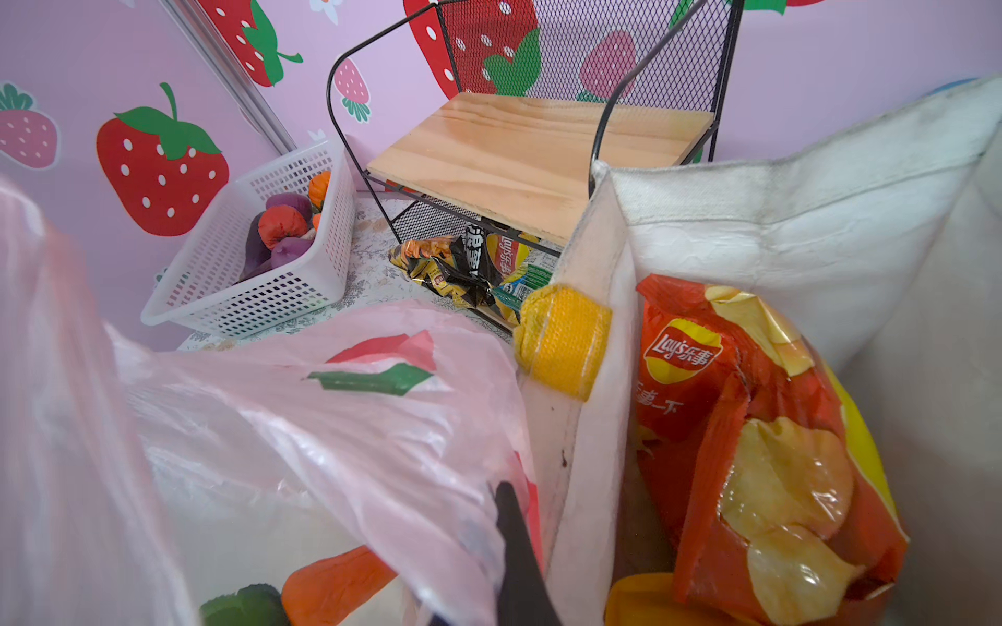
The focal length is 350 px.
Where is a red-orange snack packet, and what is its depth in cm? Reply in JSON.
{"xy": [760, 461], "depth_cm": 14.0}
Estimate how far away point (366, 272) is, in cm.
54.8
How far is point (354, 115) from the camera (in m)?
0.608
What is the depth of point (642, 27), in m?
0.355
